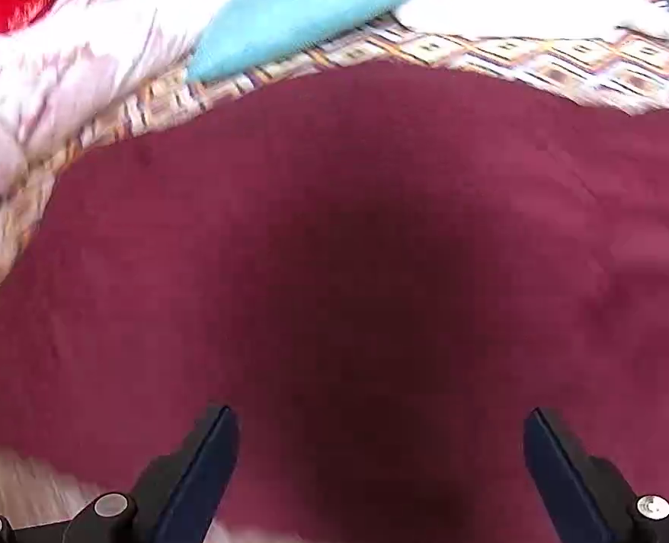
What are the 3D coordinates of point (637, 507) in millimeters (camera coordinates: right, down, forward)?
(53, 42, 62)

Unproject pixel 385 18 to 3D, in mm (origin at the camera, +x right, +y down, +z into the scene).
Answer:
(85, -473, 775)

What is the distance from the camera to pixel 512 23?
61.3 cm

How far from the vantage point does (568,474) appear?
0.08 meters

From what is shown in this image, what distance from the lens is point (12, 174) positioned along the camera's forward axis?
1.971 ft

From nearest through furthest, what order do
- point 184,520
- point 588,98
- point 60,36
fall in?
1. point 184,520
2. point 588,98
3. point 60,36

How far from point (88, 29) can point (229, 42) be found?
28.8cm

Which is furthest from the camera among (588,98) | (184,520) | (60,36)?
(60,36)

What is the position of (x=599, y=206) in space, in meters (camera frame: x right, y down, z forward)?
(0.125, -0.032, 0.195)

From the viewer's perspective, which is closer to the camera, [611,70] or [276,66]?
[611,70]

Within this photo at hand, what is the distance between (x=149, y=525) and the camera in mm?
68

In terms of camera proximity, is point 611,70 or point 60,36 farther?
point 60,36

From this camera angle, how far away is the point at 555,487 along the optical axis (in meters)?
0.08

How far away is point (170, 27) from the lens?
2.626 ft

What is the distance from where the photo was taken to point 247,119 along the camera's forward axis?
0.30m

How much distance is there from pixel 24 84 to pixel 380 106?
0.64 metres

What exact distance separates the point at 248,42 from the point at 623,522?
734 mm

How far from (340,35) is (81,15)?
0.50m

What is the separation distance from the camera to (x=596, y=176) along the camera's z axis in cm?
20.9

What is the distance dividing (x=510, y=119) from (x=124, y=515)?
0.851ft

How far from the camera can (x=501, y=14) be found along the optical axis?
1.997 feet

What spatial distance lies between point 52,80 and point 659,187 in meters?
0.80

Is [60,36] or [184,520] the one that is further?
[60,36]
